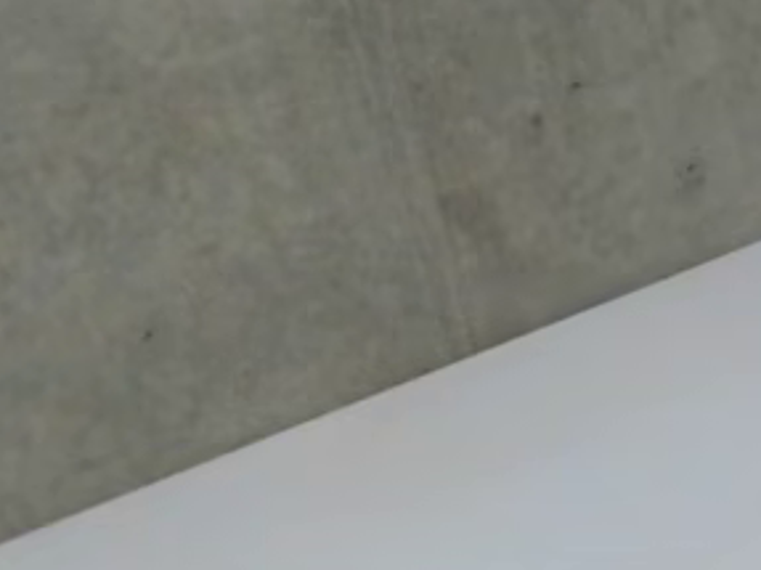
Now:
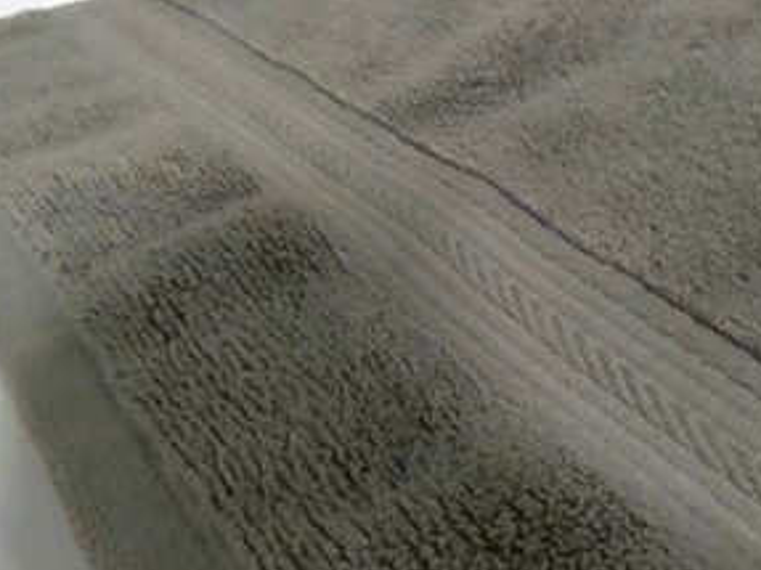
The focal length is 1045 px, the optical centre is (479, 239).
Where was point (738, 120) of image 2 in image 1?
out of view
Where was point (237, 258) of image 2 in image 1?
out of view
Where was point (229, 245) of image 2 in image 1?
out of view
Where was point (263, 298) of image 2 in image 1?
out of view
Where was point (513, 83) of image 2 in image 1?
out of view
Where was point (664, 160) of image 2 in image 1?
out of view
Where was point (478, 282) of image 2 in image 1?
out of view
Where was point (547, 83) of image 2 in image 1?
out of view
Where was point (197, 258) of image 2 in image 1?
out of view
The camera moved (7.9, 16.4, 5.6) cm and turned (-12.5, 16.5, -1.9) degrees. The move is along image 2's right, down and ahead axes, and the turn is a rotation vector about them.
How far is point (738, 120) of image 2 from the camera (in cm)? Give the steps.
Match in image 1: out of view, so can't triangulate
Depth ≈ 24.0 cm
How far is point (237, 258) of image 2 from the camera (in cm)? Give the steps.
Match in image 1: out of view, so can't triangulate
Depth ≈ 21.2 cm
